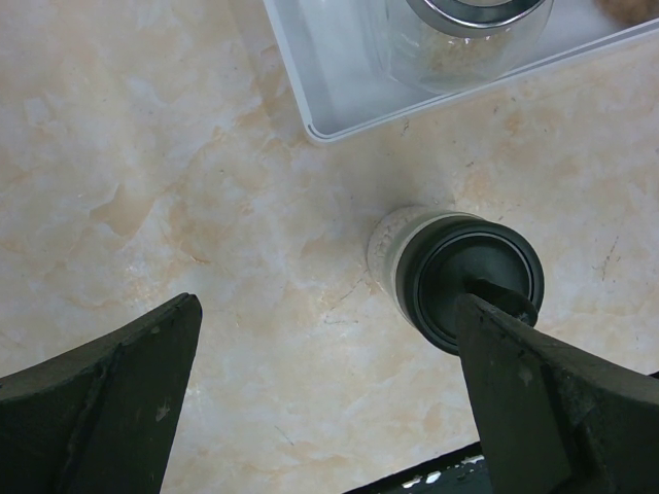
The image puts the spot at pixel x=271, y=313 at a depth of 11.9 in.
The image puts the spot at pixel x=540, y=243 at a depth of 12.1 in.
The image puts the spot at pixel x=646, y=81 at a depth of 11.7 in.
